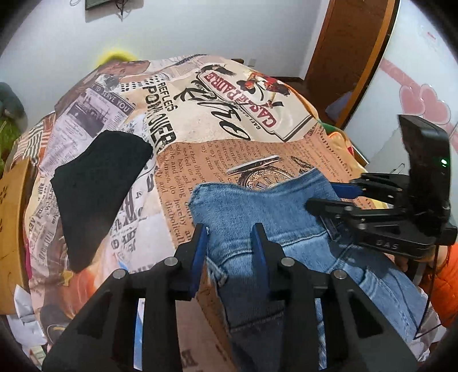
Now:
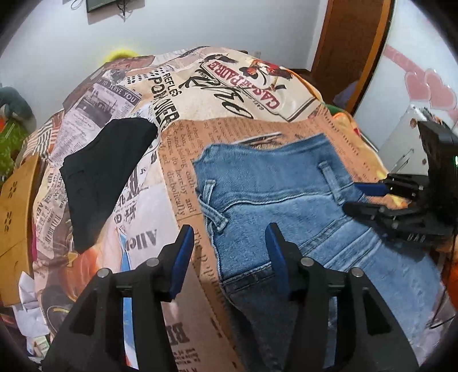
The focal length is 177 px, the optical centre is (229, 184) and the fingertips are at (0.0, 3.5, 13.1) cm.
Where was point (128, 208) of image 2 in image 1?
[125, 234]
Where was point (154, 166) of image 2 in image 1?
[151, 194]
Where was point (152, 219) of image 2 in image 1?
[152, 251]
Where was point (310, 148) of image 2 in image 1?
[304, 186]
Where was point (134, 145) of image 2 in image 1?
[128, 163]
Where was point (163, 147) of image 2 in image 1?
[160, 173]
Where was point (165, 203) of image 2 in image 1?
[164, 234]
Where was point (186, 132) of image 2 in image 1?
[183, 156]
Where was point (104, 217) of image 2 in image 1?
[100, 237]
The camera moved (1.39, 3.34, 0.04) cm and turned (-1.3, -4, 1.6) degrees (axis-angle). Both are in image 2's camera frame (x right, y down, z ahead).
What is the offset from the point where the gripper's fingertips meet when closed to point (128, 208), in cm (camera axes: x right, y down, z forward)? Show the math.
Match in image 1: (125, 234)
Lens distortion: too large to triangulate
Depth by eye ~ 21.4 cm
Right of the camera ~ -14.0 cm
Down from the camera ~ 3.3 cm
Offset = (right, down, depth) - fingertips = (-14.0, 3.3, 21.4) - (0.0, 3.5, 13.1) = (-14.0, -0.2, 8.3) cm
Between the fingers? no
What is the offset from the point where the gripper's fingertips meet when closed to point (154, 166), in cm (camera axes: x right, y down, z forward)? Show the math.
Match in image 1: (151, 194)
Lens distortion: too large to triangulate
Depth by eye ~ 20.9 cm
Right of the camera ~ -9.6 cm
Down from the camera ~ -2.3 cm
Offset = (right, down, depth) - fingertips = (-9.6, -2.3, 20.9) - (0.0, 3.5, 13.1) = (-9.6, -5.8, 7.8) cm
Between the fingers? no
